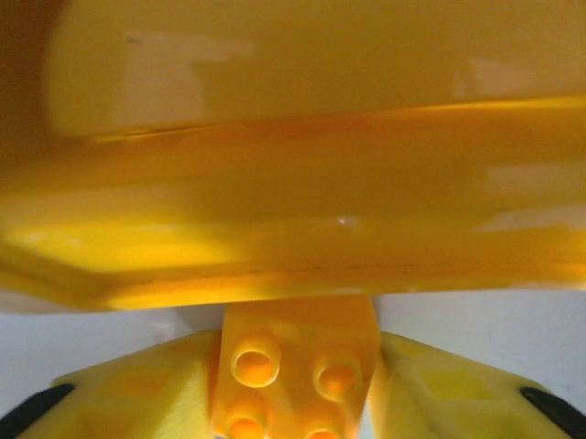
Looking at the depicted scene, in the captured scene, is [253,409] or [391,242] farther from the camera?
[253,409]

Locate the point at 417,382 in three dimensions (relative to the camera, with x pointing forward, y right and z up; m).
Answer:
(0.066, 0.023, -0.030)

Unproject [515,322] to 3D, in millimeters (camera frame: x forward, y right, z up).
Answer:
(87, 55, -25)

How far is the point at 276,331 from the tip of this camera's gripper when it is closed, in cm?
2.7

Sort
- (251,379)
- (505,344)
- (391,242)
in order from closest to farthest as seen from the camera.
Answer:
(391,242) → (251,379) → (505,344)

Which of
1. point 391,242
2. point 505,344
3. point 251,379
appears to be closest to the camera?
point 391,242

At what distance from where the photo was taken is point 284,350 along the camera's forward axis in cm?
6.9

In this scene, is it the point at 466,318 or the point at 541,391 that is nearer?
the point at 541,391

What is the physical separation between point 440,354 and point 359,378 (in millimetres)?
20

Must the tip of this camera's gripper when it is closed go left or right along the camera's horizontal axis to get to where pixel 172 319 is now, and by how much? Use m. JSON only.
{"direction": "left", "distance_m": 0.032}

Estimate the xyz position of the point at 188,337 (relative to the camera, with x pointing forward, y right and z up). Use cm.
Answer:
(8.4, -2.4, -2.8)

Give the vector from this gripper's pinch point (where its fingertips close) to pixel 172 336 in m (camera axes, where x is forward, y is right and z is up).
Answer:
(0.001, -0.033, 0.003)

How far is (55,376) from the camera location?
10.1 centimetres

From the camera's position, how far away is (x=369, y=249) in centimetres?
4.4

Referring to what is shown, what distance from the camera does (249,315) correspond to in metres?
0.07

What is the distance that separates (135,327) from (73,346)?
20mm

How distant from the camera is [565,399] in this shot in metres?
0.09

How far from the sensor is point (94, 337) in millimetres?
97

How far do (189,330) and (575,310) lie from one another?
96 millimetres

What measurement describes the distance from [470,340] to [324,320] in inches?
1.75

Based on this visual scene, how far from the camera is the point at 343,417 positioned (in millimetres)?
70

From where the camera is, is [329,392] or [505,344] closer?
[329,392]

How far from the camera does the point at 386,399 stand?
0.07 metres

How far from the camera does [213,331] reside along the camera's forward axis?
8.8cm
